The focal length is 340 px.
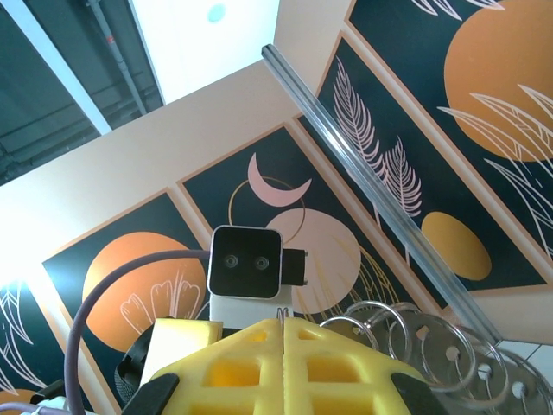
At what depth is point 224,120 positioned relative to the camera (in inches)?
35.06

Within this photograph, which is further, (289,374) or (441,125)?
(441,125)

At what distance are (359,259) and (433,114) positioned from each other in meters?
0.377

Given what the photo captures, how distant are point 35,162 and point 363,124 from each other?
9.455 ft

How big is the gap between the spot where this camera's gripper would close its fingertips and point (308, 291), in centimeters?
72.7

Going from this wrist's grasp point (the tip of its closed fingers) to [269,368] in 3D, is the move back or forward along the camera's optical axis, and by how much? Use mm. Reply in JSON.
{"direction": "back", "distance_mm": 28}

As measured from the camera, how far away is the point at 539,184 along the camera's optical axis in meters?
0.515

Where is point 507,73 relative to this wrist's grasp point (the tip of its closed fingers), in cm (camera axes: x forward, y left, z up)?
(37.5, -31.9, 22.5)

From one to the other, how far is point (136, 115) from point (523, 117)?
290.6 cm

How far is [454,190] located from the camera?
2.199 feet

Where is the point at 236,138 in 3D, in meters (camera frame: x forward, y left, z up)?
(0.882, 0.103, 0.187)

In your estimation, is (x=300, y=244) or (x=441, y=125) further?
(x=300, y=244)

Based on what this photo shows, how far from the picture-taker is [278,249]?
208 millimetres

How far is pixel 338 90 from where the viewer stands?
2.658ft

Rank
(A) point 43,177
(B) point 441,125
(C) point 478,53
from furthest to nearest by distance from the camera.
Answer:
(A) point 43,177, (B) point 441,125, (C) point 478,53

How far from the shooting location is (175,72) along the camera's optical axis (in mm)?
2468

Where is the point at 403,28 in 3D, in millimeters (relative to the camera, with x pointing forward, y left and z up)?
(568, -214, 307)

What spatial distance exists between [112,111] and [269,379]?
10.395 ft

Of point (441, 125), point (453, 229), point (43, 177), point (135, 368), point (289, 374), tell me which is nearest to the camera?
point (289, 374)

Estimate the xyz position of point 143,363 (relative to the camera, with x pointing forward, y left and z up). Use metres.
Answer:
(0.232, 0.091, -0.104)

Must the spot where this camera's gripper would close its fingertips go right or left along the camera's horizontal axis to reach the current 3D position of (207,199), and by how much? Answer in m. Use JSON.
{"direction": "left", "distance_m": 0.168}

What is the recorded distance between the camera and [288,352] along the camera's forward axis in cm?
7.1

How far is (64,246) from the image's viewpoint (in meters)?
0.753

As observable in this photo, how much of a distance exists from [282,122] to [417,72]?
395 millimetres

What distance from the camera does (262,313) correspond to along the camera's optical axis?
20.2 centimetres

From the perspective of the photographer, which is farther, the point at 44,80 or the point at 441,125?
the point at 44,80

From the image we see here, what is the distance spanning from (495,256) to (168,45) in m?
2.279
